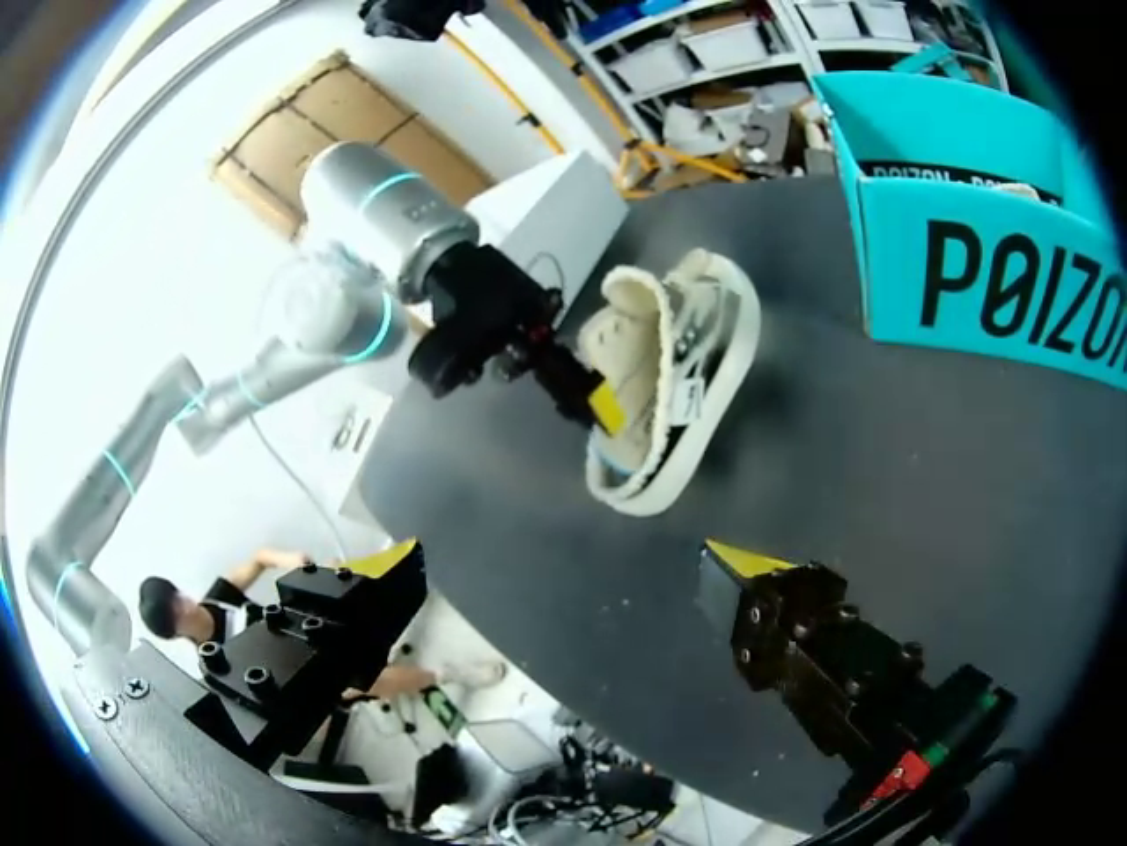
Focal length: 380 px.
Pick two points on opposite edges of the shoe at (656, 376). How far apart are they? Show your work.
Physical size ≈ 13.0 cm
Edges: (580, 339), (724, 410)
Size in the image = √((724 - 580)² + (410 - 339)²) = 161 px
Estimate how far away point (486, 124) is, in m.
1.490
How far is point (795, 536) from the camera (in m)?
0.216
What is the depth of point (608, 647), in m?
0.257
